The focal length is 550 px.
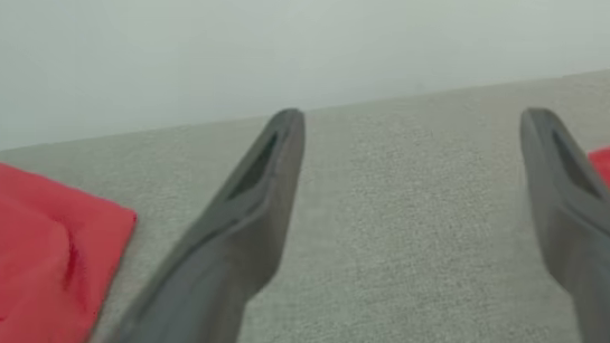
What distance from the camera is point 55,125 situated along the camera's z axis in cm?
56.3

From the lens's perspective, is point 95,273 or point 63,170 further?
point 63,170

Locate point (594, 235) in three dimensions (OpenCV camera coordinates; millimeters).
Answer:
(39, 9, 71)

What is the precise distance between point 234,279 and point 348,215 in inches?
8.55

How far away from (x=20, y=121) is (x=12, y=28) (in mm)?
91

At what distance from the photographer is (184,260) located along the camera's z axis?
0.260 ft

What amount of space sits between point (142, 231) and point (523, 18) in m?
0.418

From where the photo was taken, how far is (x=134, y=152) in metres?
0.403

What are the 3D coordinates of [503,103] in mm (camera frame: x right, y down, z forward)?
(147, -49, 393)

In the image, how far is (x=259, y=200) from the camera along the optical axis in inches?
3.44

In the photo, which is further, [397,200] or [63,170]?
[63,170]

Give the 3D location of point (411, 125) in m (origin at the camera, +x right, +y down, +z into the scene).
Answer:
(0.073, -0.031, 0.376)

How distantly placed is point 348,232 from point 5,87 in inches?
16.03

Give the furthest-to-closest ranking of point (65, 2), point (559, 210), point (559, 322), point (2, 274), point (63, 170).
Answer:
point (65, 2) → point (63, 170) → point (2, 274) → point (559, 322) → point (559, 210)

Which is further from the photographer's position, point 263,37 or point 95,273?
point 263,37

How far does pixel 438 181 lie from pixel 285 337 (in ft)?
0.402

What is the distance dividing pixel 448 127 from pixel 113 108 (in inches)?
13.35

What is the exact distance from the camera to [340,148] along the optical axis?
35.9 centimetres

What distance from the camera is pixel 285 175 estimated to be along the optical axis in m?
0.096

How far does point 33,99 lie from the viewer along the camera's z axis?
21.65 inches

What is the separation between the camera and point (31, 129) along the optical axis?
1.851 feet

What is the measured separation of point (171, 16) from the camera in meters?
0.512

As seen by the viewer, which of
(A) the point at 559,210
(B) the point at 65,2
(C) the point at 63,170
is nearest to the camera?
(A) the point at 559,210
